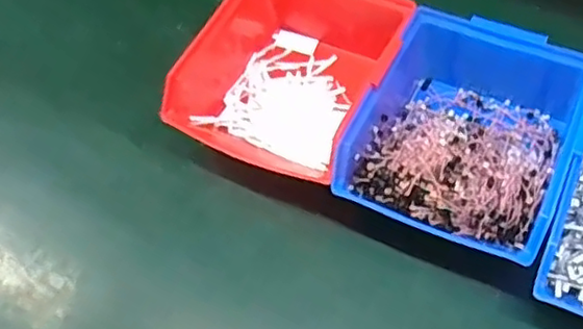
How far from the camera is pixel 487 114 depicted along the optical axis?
1.433 feet

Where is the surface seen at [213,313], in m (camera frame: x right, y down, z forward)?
(-0.043, 0.086, 0.394)

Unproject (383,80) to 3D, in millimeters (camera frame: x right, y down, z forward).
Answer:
(55, -50, 394)

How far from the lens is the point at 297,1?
47.3 cm

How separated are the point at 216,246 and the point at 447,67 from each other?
0.642 ft

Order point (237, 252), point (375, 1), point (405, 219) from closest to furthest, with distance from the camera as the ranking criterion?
point (405, 219) < point (237, 252) < point (375, 1)

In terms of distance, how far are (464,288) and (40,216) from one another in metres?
0.266

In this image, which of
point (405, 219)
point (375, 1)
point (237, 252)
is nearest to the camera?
point (405, 219)

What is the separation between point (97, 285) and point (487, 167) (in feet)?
0.796

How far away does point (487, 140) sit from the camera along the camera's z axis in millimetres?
411

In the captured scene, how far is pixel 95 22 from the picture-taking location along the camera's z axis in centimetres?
51.8

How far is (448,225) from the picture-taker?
366 mm

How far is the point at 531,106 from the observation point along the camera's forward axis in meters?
0.433

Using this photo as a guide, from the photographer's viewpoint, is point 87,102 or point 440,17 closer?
point 440,17

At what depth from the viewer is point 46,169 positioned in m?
0.461

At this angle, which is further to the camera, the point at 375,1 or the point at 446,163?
the point at 375,1

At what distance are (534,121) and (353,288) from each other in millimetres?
166

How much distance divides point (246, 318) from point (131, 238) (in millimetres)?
90

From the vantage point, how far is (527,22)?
101.1 centimetres

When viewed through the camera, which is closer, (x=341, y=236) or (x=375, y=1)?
(x=341, y=236)

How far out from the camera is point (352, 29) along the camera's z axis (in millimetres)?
480

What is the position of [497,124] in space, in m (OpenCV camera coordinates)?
(0.137, -0.027, 0.427)

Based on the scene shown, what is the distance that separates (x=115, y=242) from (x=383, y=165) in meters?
0.172
